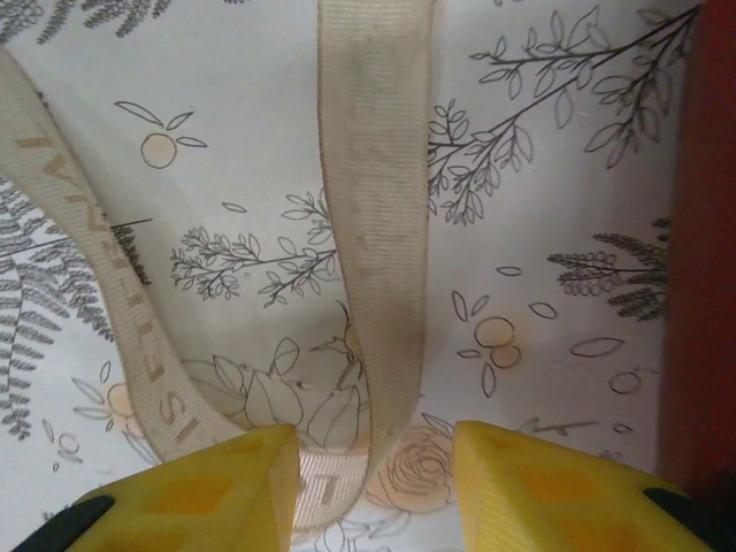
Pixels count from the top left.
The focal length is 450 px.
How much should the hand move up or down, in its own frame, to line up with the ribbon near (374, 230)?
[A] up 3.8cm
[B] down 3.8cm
[A] up 3.8cm
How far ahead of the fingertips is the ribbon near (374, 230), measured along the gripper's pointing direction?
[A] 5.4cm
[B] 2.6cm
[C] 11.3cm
[B] 2.6cm
